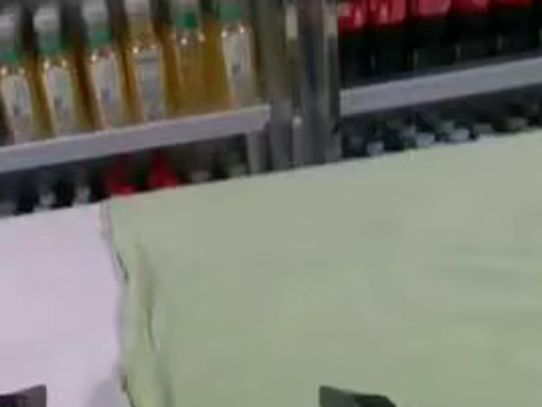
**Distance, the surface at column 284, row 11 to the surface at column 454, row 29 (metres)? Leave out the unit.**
0.339

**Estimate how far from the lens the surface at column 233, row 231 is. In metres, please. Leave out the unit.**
0.504

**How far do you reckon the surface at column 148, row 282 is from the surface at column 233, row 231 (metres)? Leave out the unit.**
0.090

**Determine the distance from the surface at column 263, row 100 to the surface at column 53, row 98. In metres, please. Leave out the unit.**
0.345

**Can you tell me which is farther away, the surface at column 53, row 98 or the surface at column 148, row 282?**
surface at column 53, row 98

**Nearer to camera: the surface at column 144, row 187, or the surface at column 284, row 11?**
surface at column 284, row 11

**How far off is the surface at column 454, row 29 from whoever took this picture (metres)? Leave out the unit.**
1.190

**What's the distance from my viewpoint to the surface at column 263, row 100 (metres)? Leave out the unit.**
1.129

